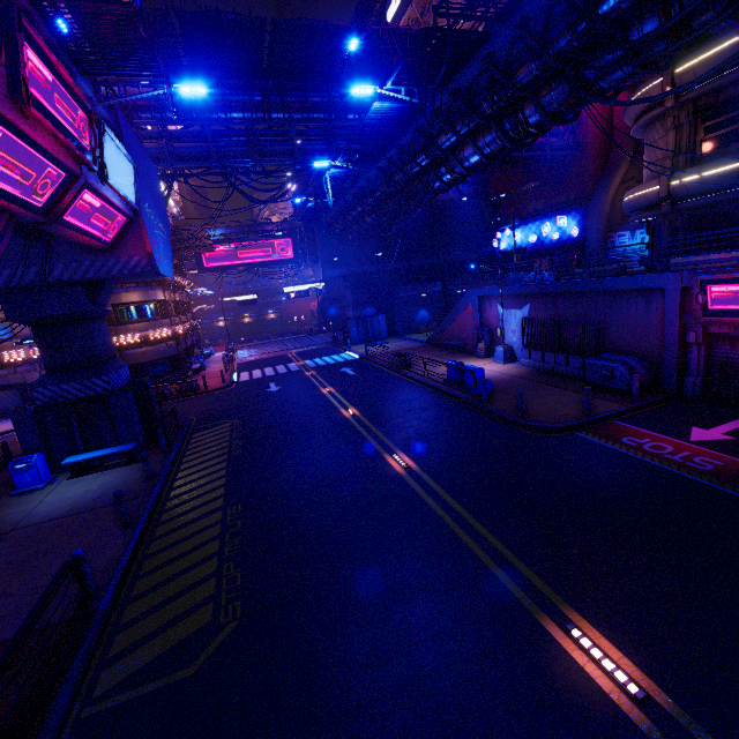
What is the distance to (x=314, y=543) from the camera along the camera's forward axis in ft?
29.4

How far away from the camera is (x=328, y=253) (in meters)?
36.3

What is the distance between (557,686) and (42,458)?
1770cm

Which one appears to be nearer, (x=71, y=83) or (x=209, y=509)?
(x=71, y=83)

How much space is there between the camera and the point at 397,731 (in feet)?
16.3

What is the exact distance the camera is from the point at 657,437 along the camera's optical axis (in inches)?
463

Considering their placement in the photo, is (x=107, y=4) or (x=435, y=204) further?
(x=435, y=204)

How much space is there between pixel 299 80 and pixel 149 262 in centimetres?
1629

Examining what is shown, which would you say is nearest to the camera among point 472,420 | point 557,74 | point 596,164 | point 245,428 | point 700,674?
point 700,674

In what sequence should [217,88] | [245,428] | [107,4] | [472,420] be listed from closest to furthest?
[107,4]
[472,420]
[245,428]
[217,88]

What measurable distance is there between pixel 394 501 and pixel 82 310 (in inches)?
567

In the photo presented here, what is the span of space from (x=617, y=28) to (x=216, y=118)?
70.0ft

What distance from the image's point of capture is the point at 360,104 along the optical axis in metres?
24.4

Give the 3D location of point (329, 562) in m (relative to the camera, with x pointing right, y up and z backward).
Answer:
(-0.89, -4.31, -8.23)

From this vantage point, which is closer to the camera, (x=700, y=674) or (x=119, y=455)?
(x=700, y=674)

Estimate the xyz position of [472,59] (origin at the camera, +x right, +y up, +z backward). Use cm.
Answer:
(333, 998, -1189)

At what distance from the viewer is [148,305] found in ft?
99.2

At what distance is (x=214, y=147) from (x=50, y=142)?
16.8 metres

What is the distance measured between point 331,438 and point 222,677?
957cm

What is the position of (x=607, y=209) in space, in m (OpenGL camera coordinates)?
(18.59, 12.47, -28.81)

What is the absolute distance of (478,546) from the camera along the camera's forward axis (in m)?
8.10

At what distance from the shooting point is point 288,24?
1864 cm

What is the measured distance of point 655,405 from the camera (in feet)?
46.3
